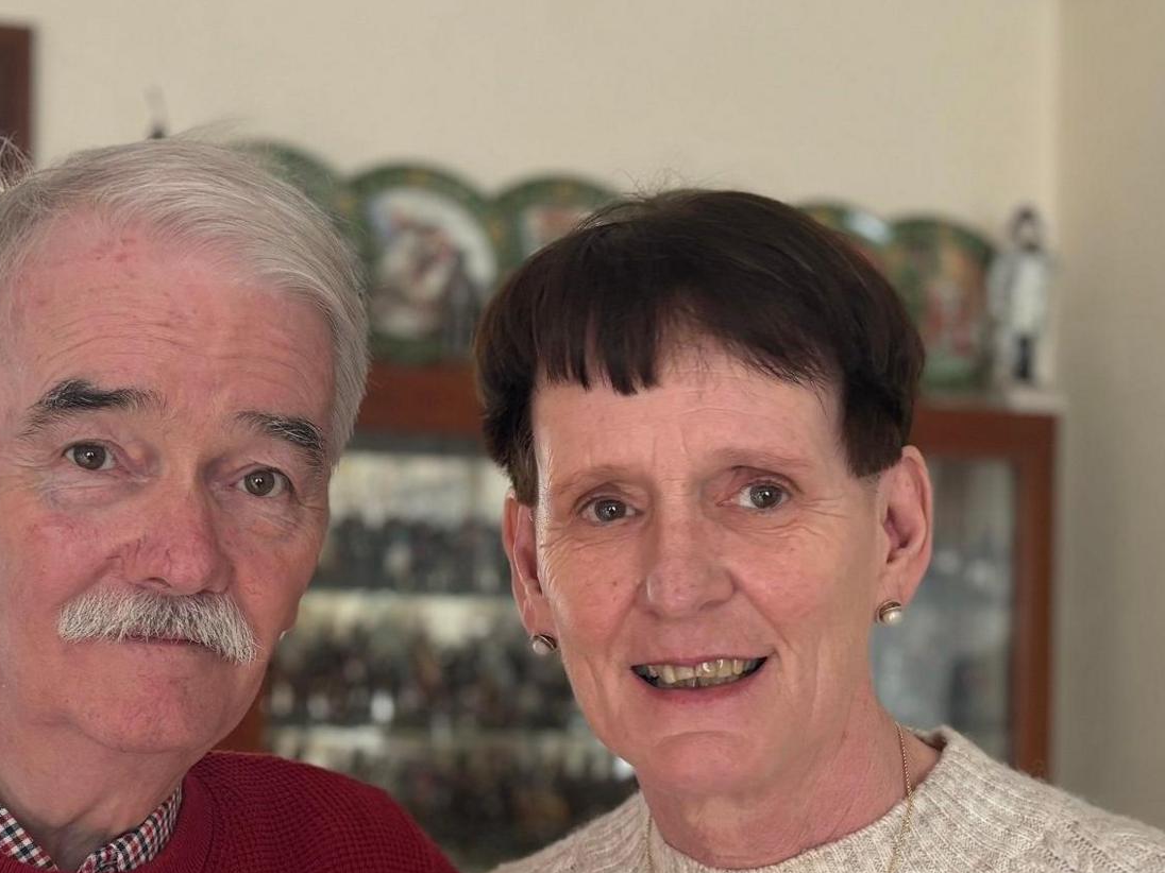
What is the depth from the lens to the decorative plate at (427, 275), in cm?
351.4
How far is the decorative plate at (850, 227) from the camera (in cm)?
377.3
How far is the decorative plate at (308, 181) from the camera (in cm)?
343.2
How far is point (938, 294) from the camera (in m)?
3.865
